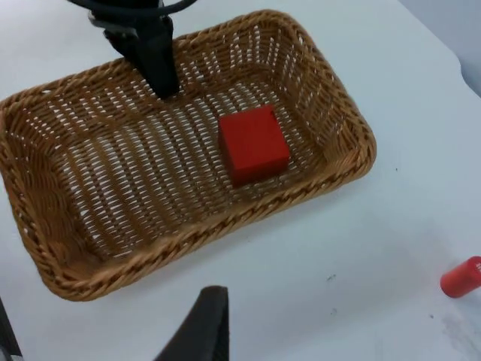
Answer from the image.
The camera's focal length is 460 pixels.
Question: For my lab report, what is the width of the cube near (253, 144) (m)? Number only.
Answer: 0.069

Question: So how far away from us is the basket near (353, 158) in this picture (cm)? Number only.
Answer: 46.5

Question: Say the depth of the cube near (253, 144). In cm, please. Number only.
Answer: 50.7

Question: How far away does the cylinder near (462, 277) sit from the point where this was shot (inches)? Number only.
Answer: 18.8

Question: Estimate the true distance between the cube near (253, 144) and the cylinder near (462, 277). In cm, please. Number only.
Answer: 25.8

